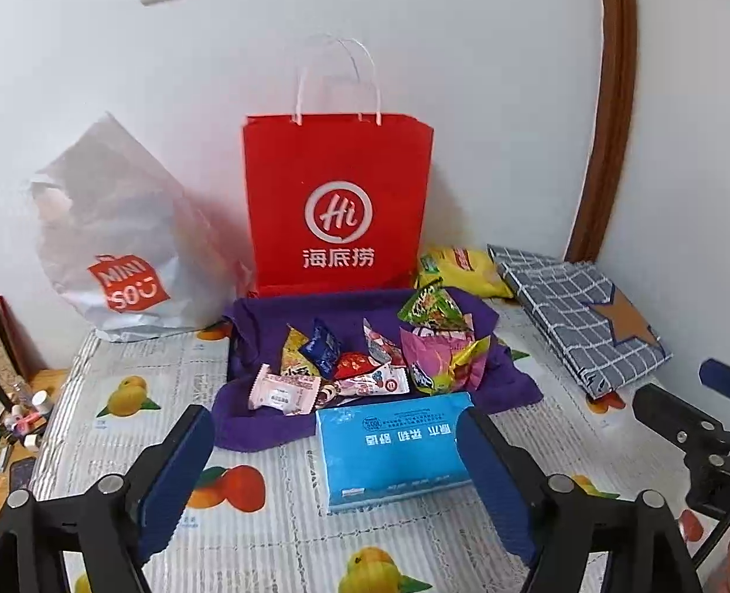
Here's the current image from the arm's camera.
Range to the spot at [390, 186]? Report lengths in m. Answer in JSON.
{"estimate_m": 0.438}
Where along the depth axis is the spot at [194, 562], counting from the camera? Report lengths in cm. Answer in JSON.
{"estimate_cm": 22.2}
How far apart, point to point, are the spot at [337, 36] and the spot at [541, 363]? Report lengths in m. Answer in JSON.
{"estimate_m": 0.552}
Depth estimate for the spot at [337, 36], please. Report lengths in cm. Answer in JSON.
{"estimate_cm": 42.2}
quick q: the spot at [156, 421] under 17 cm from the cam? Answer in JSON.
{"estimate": false}
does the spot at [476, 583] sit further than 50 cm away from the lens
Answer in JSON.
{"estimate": false}
